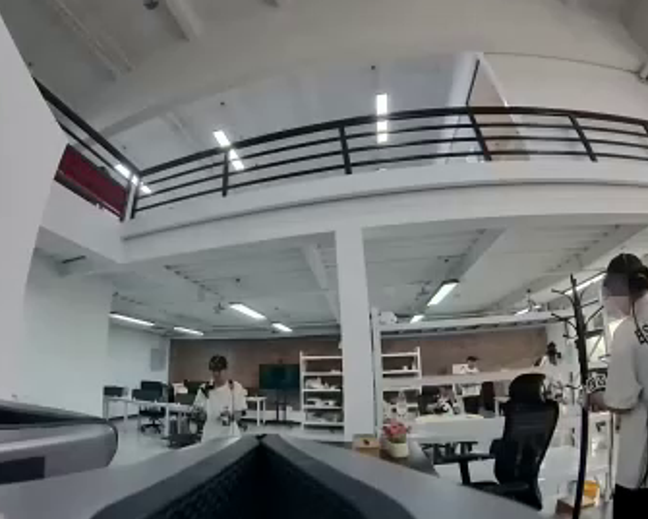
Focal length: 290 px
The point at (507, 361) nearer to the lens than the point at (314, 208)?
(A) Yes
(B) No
B
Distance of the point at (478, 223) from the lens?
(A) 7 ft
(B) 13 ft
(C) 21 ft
A
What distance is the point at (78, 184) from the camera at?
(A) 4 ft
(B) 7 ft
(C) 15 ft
B
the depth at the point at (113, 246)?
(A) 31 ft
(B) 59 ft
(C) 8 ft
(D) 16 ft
C
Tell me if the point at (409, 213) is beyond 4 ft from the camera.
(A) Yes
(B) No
A
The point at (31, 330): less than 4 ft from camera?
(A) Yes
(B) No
B
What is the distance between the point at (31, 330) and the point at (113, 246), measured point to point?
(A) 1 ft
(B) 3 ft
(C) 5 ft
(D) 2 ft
C
